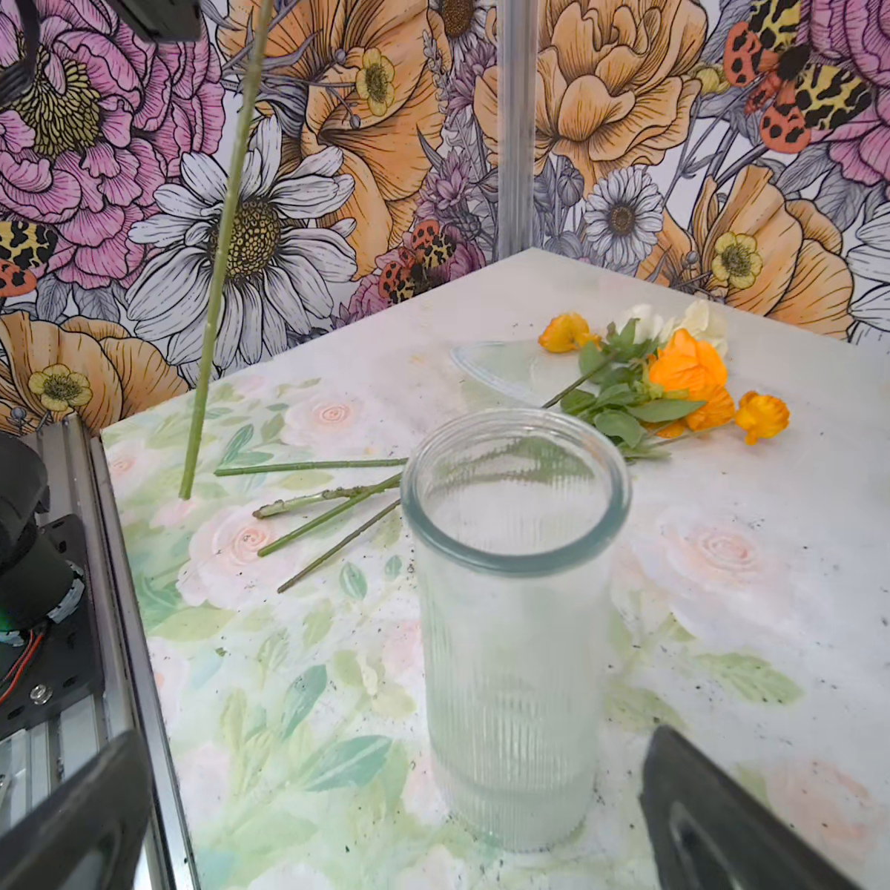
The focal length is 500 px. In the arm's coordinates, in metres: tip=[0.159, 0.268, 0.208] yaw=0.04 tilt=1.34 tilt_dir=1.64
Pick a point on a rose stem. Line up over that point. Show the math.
Rose stem: pixel (382, 461)
Spot straight below the gripper: below the image
Error right in the image ≈ -0.037 m
Error up in the image ≈ 0.334 m
Image right, in the arm's axes = (cos(yaw), sin(yaw)) = (cos(0.04), sin(0.04)) = (0.999, 0.040)
Image up, in the arm's axes = (-sin(yaw), cos(yaw)) = (-0.040, 0.999)
Move = error right × image right + error up × image up = -0.037 × (0.999, 0.040) + 0.334 × (-0.040, 0.999) = (-0.050, 0.332) m
New position = tip + move = (0.159, 0.268) + (-0.050, 0.332) = (0.109, 0.600) m
Length of the move = √((-0.050)² + 0.332²) = 0.336 m
Lined up before the move (within 0.02 m)? 0.336 ≥ 0.02, so no
